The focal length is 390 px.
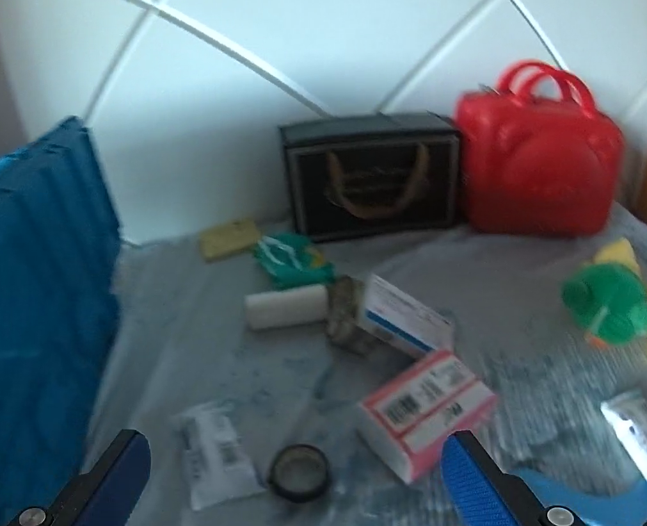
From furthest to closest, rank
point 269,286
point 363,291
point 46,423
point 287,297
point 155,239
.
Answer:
point 155,239, point 269,286, point 287,297, point 363,291, point 46,423

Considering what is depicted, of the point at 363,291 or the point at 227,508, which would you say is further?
the point at 363,291

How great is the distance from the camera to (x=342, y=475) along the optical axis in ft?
1.087

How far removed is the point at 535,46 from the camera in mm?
606

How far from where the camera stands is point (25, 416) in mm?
218

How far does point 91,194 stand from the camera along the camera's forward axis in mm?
406

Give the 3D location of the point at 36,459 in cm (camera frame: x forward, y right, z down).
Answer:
(21.6, -22.1, 14.3)

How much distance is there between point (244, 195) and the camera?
71.9cm

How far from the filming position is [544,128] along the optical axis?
0.507 meters

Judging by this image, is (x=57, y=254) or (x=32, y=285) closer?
(x=32, y=285)

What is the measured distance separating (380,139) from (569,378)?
413 millimetres

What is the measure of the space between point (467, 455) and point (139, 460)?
0.091 m

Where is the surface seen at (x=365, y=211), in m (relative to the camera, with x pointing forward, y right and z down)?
(0.620, 0.066, -0.082)

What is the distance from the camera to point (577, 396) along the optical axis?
14.60 inches

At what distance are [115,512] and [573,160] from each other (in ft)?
2.200

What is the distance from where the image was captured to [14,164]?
277 millimetres

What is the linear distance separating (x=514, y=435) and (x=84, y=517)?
39.9 cm

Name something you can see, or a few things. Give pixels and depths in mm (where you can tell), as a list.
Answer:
- black tape ring (300, 472)
- green packet (288, 261): 564 mm
- pink box (425, 410): 319 mm
- white roll (285, 307): 485 mm
- white packet (214, 455): 335 mm
